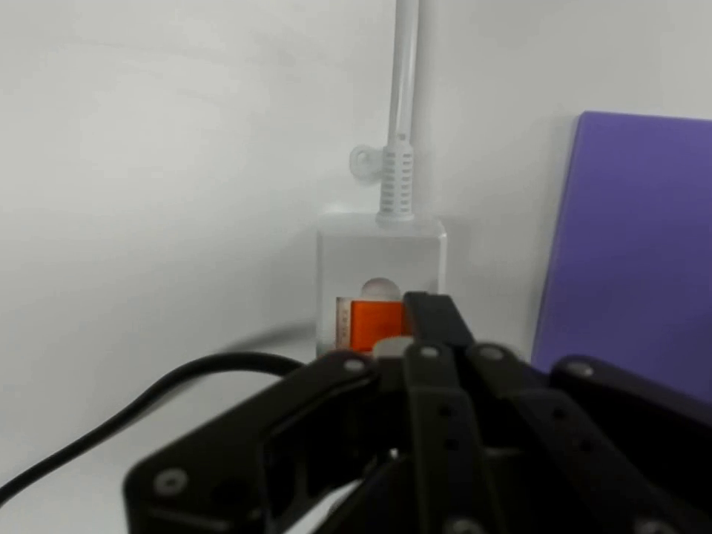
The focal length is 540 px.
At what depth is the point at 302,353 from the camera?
0.836ft

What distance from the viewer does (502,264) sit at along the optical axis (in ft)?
0.802

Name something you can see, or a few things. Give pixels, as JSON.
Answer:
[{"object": "white cord", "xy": [403, 82]}]

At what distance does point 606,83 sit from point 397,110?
8.4 centimetres

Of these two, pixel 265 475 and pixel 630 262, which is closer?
pixel 265 475

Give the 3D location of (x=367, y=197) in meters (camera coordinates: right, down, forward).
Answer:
(0.005, -0.030, 0.236)

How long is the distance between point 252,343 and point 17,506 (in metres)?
0.161

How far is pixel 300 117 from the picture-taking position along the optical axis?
22.8 centimetres

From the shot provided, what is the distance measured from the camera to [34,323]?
0.833 feet

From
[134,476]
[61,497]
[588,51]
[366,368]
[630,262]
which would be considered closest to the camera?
[134,476]

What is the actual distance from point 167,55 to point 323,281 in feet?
0.379

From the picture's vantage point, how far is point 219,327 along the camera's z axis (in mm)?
252

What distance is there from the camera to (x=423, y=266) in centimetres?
20.1

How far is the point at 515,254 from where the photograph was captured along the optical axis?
0.798 feet

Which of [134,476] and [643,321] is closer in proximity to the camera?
[134,476]

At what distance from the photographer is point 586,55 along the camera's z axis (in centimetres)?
22.2

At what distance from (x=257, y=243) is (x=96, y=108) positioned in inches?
3.50

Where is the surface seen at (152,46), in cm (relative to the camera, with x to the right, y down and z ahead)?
(-8.4, -9.1, 22.2)
